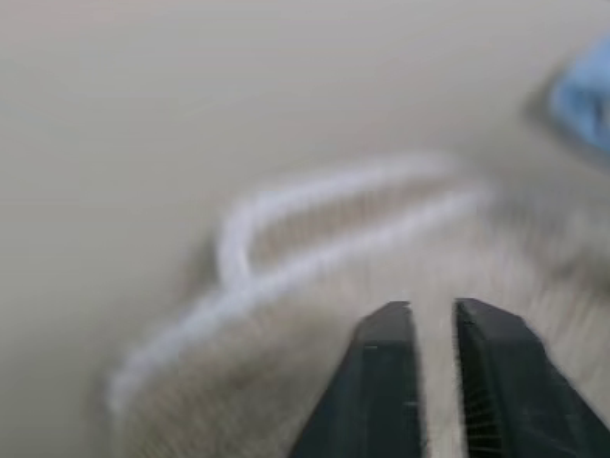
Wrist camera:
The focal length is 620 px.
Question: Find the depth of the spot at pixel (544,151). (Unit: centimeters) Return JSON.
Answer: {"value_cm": 28.1}

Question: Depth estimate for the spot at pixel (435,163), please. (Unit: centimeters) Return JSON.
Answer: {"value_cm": 26.1}

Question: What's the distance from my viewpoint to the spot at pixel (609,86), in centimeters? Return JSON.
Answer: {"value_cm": 29.3}

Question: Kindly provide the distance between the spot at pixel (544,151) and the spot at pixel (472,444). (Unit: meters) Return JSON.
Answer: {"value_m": 0.237}

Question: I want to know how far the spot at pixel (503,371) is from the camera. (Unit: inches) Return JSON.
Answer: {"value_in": 2.7}

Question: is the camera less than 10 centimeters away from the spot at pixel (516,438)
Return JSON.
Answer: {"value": true}

